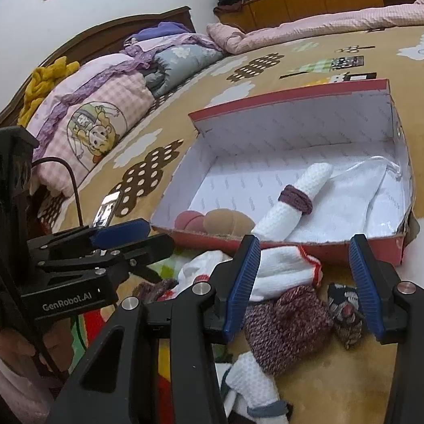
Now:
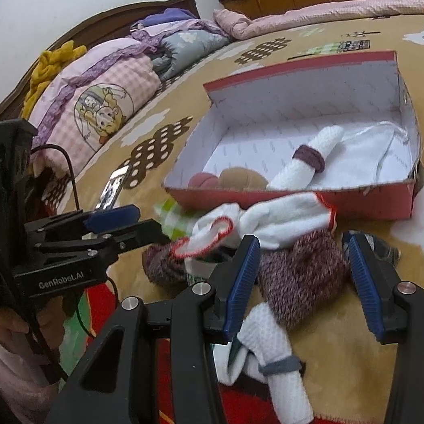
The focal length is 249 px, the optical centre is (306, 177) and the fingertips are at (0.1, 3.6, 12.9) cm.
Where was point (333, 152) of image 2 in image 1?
[322, 191]
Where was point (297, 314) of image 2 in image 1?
[282, 366]
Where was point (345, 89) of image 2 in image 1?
[335, 120]
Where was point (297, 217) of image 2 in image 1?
[280, 271]
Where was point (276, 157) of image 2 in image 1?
[264, 194]
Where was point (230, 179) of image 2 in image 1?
[215, 222]
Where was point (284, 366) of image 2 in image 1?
[271, 410]
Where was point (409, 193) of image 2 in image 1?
[398, 248]
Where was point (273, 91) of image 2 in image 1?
[260, 122]
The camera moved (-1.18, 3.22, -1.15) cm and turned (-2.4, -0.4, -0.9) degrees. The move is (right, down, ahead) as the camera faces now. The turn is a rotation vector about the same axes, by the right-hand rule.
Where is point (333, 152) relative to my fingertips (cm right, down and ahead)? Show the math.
Same point in image 1: (322, 191)
Lens distortion: small
Corrected for the turn = (322, 191) rotated by (2.4, 0.4, 0.9) degrees = (324, 181)
Shift in y = 181 - 152 = 29 px
Pixels from centre = 181 - 177 = 4 px
Depth = (focal length * move down - pixels from centre * move ahead) / shift = (249 * 3.22 - 4 * (-1.15)) / 29 = (801.78 - (-4.6)) / 29 = 806.38 / 29 = 27.8 cm
Right of the camera = (x - centre x) * depth / focal length = (333 - 306) * 27.8 / 249 = 3.0 cm
Down from the camera = (y - centre y) * depth / focal length = (152 - 177) * 27.8 / 249 = -2.8 cm
From the fingertips = (right, down, depth) - fingertips = (3.0, -2.8, 27.8) - (0.1, 3.6, 12.9) = (2.9, -6.4, 14.9) cm
Between the fingers? no
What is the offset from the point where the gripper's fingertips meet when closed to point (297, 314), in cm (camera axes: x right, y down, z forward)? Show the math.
Same point in image 1: (282, 366)
Lens distortion: too large to triangulate
Depth ~ 15.9 cm
Right of the camera ~ -0.6 cm
Down from the camera ~ 9.8 cm
From the fingertips = (right, down, depth) - fingertips = (-0.6, 9.8, 15.9) - (0.1, 3.6, 12.9) = (-0.7, 6.2, 3.0) cm
Between the fingers? no
